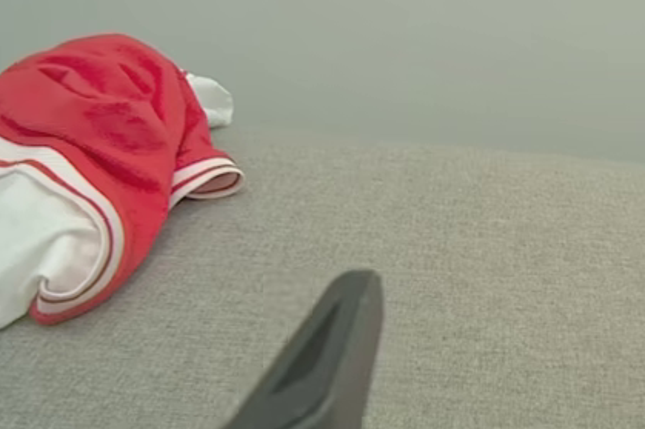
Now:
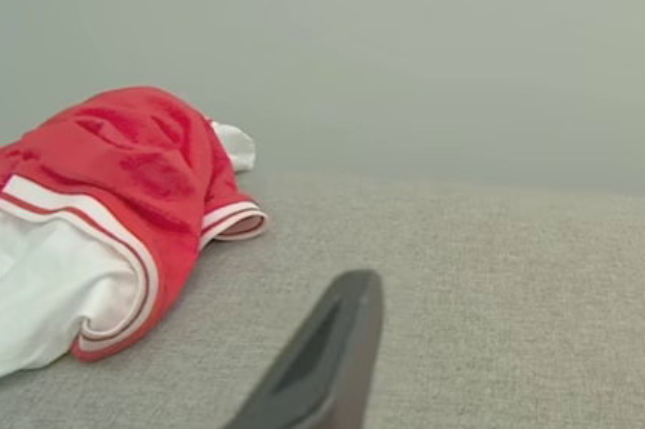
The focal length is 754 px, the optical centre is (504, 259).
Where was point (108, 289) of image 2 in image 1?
[69, 247]
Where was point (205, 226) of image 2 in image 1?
[176, 183]
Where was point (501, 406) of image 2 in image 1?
[489, 379]
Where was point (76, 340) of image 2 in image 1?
[34, 301]
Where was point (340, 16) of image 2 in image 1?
out of view
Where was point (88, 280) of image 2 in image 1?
[47, 237]
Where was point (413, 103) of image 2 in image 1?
[401, 61]
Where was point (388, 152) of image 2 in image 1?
[374, 113]
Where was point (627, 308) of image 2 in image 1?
[622, 277]
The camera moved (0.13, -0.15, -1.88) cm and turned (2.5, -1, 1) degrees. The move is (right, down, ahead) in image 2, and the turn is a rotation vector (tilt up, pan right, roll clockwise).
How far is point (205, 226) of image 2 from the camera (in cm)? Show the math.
Match in image 1: (176, 183)
Lens distortion: small
Corrected for the turn = (176, 183) rotated by (-2.5, 1, -1) degrees = (192, 222)
Disparity in x = 192 - 205 = -13 px
Pixels from centre = 192 - 504 = -312 px
Depth = (focal length * move right - pixels from centre * move ahead) / disparity = (754 * 0.13 - (-312) * (-1.88)) / (-13) = (98.02 - 586.56) / (-13) = -488.54 / (-13) = 37.6 cm
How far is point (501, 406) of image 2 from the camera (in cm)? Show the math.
Match in image 1: (489, 379)
Lens distortion: small
Corrected for the turn = (489, 379) rotated by (-2.5, 1, -1) degrees = (504, 413)
Disparity in y = 413 - 406 = 7 px, too small to triangulate
Estimated depth ≈ 29.3 cm
